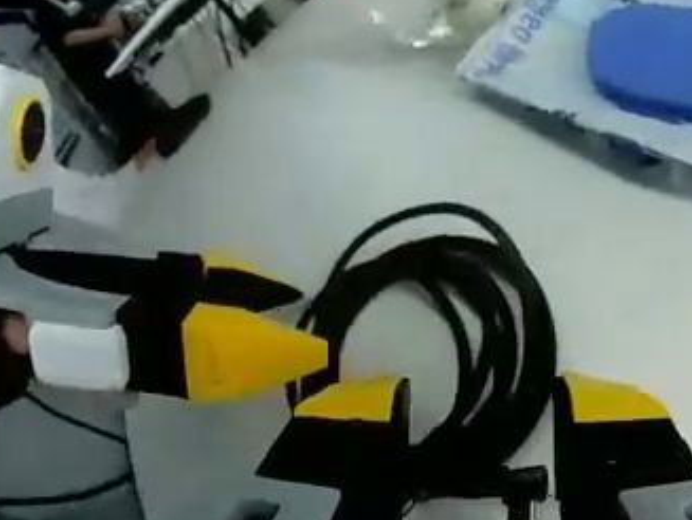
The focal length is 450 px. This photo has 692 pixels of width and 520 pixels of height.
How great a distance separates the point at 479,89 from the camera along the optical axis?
0.733ft

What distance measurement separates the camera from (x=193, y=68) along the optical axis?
164.4cm

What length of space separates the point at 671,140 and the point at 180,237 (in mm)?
361

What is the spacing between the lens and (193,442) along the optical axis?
0.225m

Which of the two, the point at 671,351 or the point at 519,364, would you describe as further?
the point at 519,364

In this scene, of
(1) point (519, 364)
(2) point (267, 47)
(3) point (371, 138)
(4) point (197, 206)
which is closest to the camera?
(1) point (519, 364)

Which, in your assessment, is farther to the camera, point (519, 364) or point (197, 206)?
point (197, 206)

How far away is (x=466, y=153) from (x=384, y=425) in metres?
0.152

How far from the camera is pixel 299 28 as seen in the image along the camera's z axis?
0.527 m

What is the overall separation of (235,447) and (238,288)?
0.255ft

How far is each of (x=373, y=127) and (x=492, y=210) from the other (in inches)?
4.66

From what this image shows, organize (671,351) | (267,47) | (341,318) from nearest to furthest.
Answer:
1. (671,351)
2. (341,318)
3. (267,47)

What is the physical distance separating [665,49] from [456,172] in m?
0.114

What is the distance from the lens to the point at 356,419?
0.296 ft

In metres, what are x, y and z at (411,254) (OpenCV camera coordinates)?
(0.027, -0.002, 0.183)

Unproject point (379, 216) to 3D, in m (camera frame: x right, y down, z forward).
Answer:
(0.017, -0.021, 0.220)

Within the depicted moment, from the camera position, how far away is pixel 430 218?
196 mm

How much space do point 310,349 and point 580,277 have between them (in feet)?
0.306

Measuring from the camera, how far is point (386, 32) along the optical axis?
34.4 centimetres

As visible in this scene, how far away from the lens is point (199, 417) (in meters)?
0.232

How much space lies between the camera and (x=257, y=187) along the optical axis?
1.067 ft

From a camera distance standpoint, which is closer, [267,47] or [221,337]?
[221,337]

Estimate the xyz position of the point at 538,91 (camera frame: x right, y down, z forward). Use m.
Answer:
(0.086, -0.076, 0.178)
